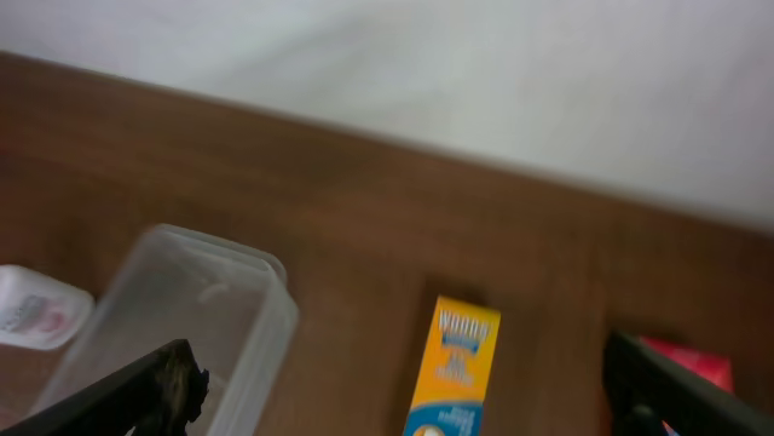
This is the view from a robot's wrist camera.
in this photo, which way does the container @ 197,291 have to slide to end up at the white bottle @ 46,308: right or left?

Left

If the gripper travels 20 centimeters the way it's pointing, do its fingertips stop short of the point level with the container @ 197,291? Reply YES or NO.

YES

